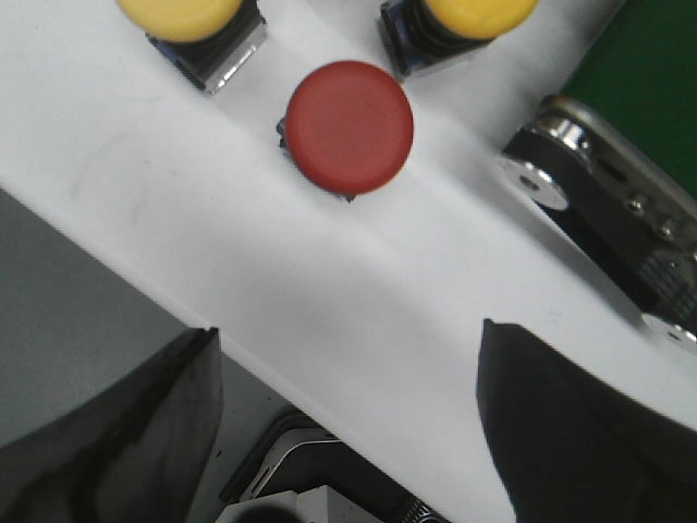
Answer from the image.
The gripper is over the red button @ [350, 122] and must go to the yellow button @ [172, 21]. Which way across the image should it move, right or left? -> Left
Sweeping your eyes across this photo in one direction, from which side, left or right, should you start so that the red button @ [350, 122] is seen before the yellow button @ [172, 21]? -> Right
